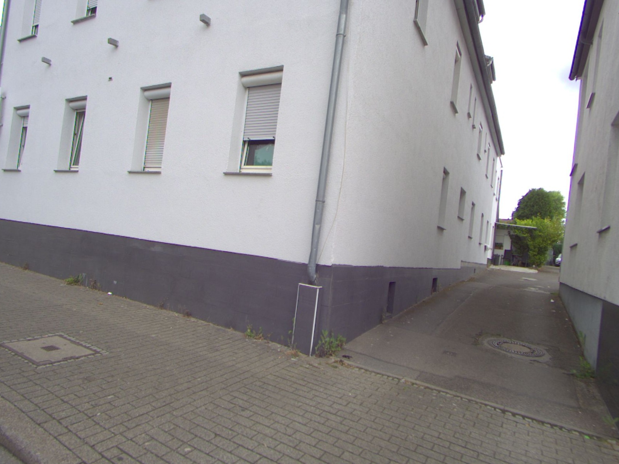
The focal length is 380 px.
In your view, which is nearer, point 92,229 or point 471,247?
point 92,229

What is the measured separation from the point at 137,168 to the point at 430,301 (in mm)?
6490

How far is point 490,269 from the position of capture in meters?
21.3

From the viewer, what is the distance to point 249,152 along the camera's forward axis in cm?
582

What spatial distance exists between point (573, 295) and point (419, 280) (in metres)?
3.29

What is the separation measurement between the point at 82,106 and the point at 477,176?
12635mm

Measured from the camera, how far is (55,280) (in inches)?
292

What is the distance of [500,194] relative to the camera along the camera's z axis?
2428 centimetres

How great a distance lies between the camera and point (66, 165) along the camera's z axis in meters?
7.98

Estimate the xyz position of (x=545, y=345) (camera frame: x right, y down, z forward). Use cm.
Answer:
(374, 173, 594)

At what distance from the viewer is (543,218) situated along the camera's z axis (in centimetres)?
2835

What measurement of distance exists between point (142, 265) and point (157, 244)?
1.56 ft

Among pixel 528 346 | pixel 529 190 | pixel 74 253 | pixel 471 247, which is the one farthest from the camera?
pixel 529 190

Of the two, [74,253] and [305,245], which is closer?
[305,245]

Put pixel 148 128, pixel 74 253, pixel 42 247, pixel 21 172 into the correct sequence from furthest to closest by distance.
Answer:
1. pixel 21 172
2. pixel 42 247
3. pixel 74 253
4. pixel 148 128

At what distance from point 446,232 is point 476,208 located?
5388 millimetres

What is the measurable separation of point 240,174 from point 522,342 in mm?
5061

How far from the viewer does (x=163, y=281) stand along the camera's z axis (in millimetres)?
5978

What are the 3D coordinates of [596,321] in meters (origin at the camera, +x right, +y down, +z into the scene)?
(3.88, 1.16, 5.07)

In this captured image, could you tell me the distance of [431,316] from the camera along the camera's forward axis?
7184 millimetres

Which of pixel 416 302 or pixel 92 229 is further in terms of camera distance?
pixel 416 302

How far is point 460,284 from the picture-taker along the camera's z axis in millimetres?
12057

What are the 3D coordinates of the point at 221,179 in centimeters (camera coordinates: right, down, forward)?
(-128, -72, 558)
